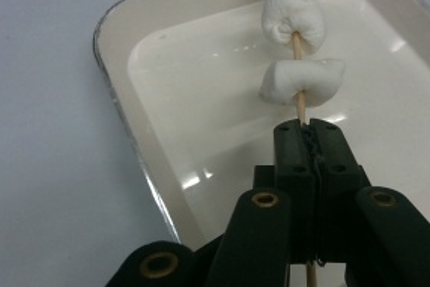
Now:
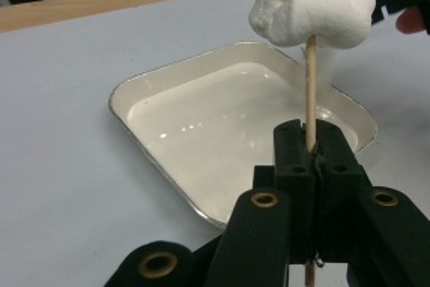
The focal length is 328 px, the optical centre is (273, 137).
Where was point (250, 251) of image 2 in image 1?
on the gripper
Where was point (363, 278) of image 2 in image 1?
on the gripper
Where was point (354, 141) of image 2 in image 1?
out of view
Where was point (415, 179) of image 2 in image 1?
out of view
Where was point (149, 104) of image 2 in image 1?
[167, 40]
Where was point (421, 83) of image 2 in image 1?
out of view
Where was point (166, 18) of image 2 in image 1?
out of view
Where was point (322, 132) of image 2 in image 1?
on the gripper
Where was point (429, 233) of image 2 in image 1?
on the gripper
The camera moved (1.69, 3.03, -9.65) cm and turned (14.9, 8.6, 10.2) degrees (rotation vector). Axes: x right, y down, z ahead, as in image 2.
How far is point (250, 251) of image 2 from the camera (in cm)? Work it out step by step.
Match in image 1: it moves with the camera, so can't triangulate
Depth ≈ 5.6 cm
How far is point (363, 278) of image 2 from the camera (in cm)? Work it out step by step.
Match in image 1: it moves with the camera, so can't triangulate
Depth ≈ 7.1 cm
